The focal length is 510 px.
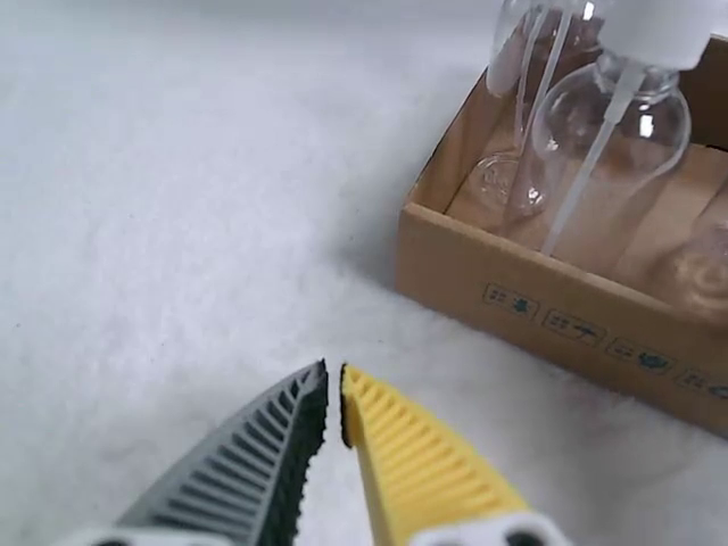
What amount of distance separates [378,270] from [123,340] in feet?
0.43

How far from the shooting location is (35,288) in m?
0.27

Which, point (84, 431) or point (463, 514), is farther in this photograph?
point (84, 431)

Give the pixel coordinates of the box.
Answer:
(546, 313)

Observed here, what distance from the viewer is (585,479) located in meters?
0.21

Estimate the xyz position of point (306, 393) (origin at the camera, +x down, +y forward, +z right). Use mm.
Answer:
(28, 123, -14)

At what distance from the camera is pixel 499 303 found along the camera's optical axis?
22.2 centimetres

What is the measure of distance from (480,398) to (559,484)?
0.151 feet

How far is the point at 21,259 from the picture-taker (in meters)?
0.28

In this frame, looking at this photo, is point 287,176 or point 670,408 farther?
point 287,176

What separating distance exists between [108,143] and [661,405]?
1.125ft

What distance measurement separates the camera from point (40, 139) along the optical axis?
13.23 inches

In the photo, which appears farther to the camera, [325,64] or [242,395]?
[325,64]

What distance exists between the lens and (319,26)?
392 mm

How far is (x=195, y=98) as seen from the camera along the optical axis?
35.3 centimetres

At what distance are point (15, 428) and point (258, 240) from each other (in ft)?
0.47

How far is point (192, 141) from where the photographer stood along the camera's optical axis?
0.33 m

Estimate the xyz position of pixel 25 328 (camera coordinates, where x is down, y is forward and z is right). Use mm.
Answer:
(27, 259, -171)
